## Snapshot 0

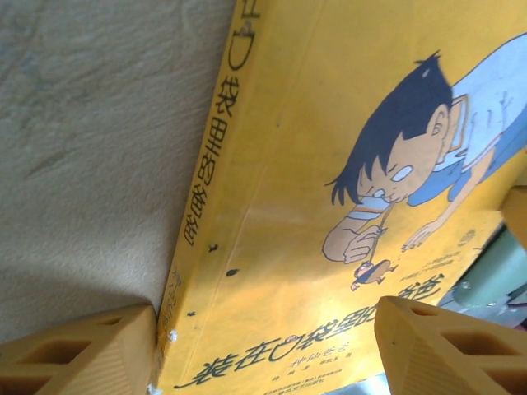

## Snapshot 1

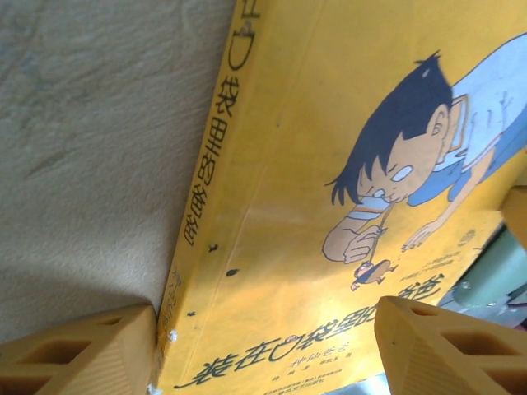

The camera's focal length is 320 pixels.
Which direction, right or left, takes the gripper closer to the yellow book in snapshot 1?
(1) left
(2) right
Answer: (2)
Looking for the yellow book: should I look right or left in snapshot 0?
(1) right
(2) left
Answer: (1)
